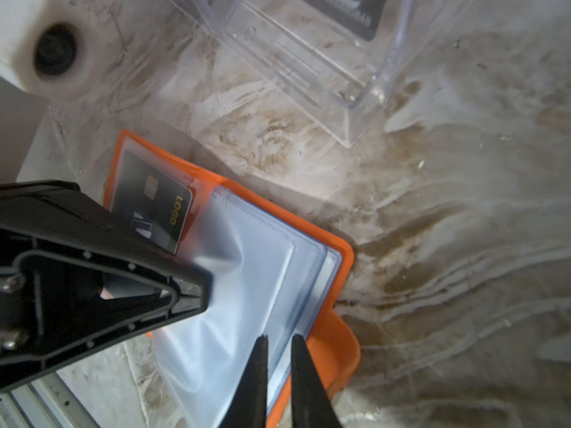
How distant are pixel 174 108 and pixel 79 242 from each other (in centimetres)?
9.6

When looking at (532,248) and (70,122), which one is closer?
(532,248)

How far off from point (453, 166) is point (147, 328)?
0.14 metres

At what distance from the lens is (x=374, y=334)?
0.11 m

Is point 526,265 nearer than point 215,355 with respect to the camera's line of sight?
Yes

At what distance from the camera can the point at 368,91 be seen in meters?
0.11

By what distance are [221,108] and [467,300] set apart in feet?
0.47

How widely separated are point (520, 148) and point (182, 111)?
0.16 meters

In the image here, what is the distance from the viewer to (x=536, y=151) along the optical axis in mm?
86

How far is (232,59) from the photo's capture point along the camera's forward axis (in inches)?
5.23

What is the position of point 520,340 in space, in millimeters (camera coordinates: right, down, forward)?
(84, 42, 88)

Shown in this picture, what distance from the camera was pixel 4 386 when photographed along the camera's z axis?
0.277 feet

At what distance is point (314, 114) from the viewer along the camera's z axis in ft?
0.38

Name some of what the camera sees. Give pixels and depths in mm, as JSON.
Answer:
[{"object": "open holder", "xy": [344, 255], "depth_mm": 108}]

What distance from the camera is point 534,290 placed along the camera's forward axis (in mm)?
87

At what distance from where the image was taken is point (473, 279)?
0.09 meters

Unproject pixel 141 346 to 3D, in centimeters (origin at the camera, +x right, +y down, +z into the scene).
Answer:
(-9.6, 8.3, 15.9)

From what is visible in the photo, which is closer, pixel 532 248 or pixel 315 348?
pixel 532 248
